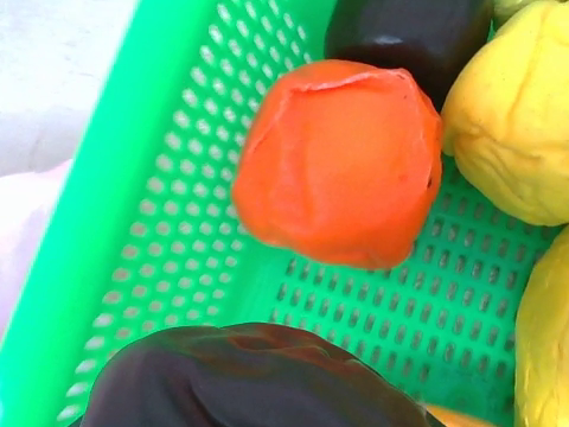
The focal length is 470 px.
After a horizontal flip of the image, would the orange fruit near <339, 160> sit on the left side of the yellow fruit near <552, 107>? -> no
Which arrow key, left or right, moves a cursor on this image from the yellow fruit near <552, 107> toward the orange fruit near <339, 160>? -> left
